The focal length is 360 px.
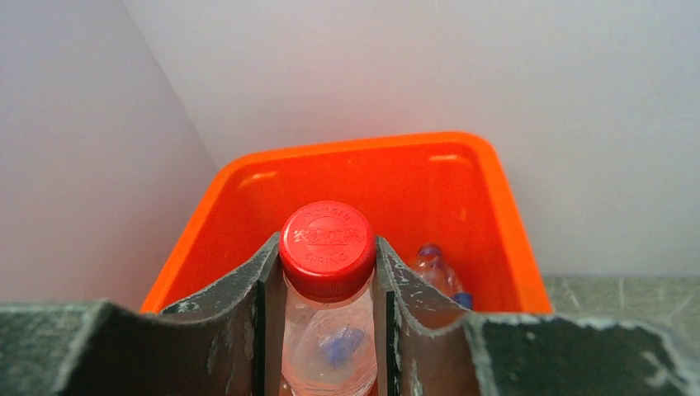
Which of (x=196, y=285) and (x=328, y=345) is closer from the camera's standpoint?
(x=328, y=345)

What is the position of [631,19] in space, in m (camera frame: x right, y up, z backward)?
(0.295, 0.189, -0.369)

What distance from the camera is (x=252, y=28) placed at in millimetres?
434

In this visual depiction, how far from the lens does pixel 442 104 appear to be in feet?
1.524

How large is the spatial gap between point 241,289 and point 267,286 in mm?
12

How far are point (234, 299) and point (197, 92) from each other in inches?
19.44

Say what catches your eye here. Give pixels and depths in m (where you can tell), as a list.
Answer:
- tall orange plastic bin (376,142): 0.392 m
- red-capped clear plastic bottle (328,351)

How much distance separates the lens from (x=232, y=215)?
1.286ft

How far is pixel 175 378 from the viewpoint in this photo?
2.09 inches

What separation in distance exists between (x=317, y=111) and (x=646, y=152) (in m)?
0.442

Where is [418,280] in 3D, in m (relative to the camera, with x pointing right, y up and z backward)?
(0.018, -0.022, -0.095)

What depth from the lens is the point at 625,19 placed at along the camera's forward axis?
0.370 m

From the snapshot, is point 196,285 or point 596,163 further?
point 596,163

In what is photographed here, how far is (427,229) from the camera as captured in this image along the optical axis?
450 millimetres

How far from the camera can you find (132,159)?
0.406 meters

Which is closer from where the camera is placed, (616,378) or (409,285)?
(616,378)

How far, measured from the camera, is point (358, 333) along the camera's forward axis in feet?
0.422

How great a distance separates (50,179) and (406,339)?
373 mm
